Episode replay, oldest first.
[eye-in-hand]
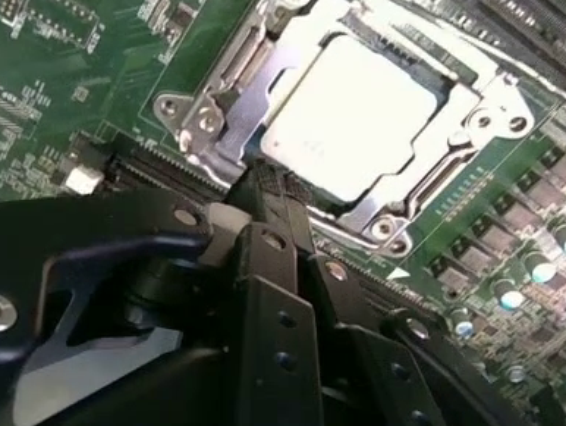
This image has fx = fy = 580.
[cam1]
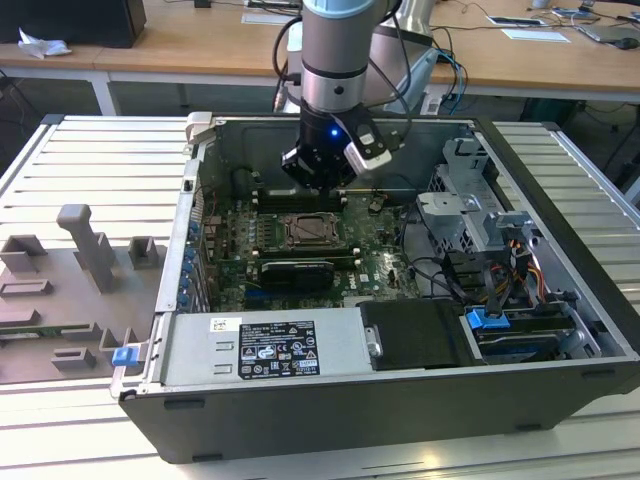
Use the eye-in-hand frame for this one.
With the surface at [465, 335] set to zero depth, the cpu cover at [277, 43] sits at -2.5in.
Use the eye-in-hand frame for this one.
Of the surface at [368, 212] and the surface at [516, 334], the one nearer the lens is the surface at [368, 212].
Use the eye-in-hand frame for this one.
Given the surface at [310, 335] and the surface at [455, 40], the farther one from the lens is the surface at [455, 40].
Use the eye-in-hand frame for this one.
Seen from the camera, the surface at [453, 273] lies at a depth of 8.3in.
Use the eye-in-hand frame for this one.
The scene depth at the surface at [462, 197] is 8.0in.
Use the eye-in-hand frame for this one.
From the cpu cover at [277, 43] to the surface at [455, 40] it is 2.0in.
